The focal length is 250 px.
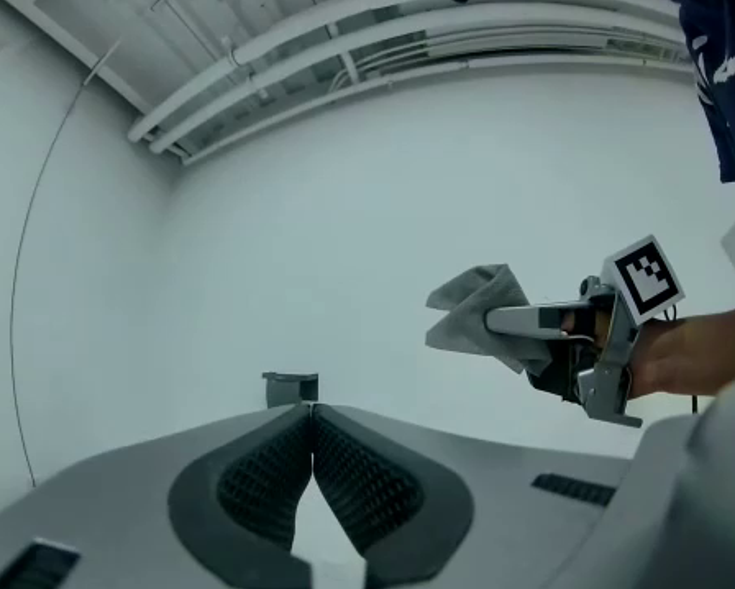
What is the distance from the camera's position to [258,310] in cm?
106.7

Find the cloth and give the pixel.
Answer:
[474, 312]

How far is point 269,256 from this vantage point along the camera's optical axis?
113.7cm

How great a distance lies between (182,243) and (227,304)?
676 mm

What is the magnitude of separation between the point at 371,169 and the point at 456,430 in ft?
3.801

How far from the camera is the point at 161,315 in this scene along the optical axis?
3.969 feet

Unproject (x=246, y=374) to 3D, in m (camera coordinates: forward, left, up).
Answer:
(0.995, 0.525, -0.370)

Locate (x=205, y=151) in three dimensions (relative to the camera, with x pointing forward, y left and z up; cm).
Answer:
(146.6, 119.5, 111.3)

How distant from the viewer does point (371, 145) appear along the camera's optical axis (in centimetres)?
119.6

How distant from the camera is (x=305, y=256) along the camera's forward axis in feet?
3.589

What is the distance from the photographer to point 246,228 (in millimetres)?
1223

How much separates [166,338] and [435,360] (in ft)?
4.709

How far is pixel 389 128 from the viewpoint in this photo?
47.47 inches

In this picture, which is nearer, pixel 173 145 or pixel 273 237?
pixel 273 237

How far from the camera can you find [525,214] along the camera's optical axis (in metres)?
0.940

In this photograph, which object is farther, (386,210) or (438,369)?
(386,210)

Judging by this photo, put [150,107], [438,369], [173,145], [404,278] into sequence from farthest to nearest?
[173,145]
[150,107]
[404,278]
[438,369]

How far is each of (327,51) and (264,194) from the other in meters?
0.896
